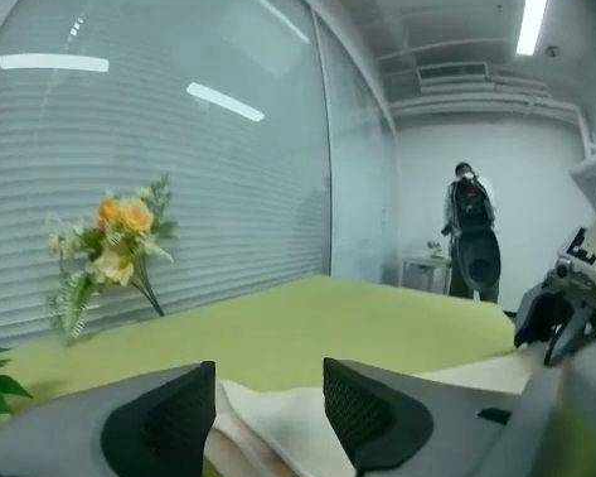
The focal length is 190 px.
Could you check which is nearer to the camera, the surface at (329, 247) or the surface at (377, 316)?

surface at (377, 316)

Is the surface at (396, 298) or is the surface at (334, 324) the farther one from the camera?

surface at (396, 298)

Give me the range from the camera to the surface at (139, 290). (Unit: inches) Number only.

10.1

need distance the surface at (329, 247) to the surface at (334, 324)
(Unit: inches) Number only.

21.6

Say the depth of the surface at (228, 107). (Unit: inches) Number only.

16.6

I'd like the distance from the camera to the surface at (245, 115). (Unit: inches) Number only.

18.4

